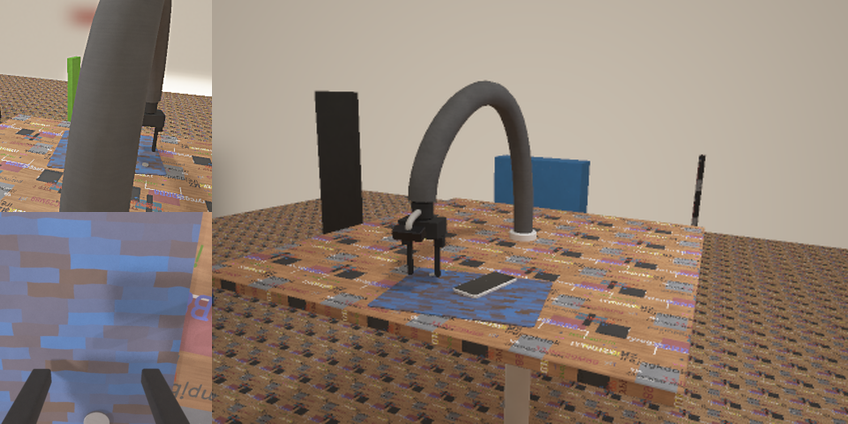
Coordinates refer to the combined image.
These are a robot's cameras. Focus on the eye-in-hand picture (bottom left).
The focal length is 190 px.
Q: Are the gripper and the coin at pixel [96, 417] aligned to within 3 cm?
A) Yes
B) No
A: B
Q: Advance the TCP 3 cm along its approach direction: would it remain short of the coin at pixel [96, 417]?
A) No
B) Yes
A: A
